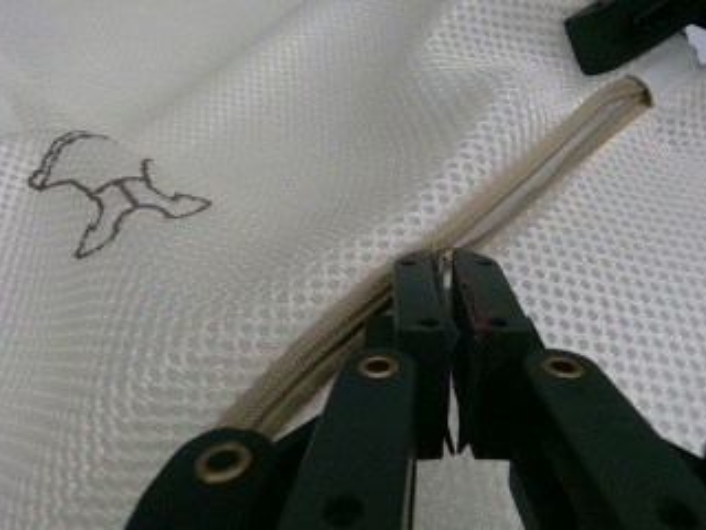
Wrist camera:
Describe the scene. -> A dark gripper with brass-coloured rings at its joints reaches over white mesh fabric. A beige zipper runs diagonally across the fabric, partly open toward the upper right. A brown outline design is stitched on the left, and another dark object sits at the top right corner.
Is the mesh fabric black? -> No, the mesh fabric is white.
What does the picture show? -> A dark robotic gripper is at a beige zipper on a white mesh fabric item.
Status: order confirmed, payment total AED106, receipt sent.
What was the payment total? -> AED106
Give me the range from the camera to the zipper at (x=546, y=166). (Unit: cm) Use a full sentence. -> The camera's distance to the zipper at (x=546, y=166) comes out to 14.4 centimeters.
